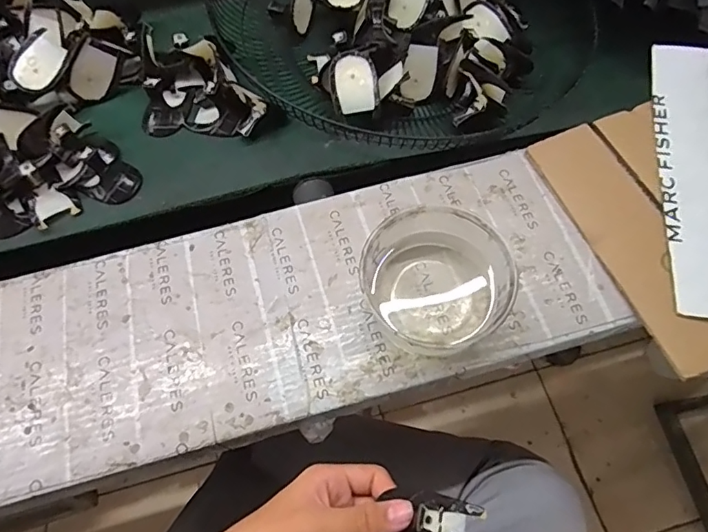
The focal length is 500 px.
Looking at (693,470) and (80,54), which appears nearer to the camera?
(80,54)

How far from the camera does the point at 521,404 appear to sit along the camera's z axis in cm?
118.7

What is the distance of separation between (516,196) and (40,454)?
1.521ft

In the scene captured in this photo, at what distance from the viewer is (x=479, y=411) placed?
119.3 cm

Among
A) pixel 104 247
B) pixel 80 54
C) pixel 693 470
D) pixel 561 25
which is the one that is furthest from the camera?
pixel 693 470

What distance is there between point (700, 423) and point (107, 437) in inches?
51.97

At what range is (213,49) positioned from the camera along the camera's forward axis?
549mm

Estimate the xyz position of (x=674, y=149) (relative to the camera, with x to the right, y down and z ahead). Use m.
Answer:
(0.310, -0.112, 0.483)

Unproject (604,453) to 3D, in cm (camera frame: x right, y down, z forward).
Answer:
(57.9, 43.4, 115.4)

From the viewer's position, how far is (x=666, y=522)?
3.532 ft

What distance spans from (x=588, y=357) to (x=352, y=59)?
1.012 meters

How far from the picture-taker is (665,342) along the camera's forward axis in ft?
1.329

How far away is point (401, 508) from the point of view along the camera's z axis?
0.316 meters

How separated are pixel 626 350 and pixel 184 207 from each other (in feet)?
3.723

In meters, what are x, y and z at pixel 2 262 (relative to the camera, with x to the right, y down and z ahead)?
(-0.346, -0.003, 0.491)

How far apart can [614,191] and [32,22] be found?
64.3cm

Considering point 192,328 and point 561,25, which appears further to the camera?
point 561,25

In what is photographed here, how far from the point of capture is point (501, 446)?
1.903 ft

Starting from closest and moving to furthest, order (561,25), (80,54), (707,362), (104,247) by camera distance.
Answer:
(707,362) < (104,247) < (80,54) < (561,25)

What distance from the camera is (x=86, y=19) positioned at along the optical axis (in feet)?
1.942

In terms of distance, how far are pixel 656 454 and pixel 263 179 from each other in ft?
3.682

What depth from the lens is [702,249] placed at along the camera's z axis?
0.432 metres
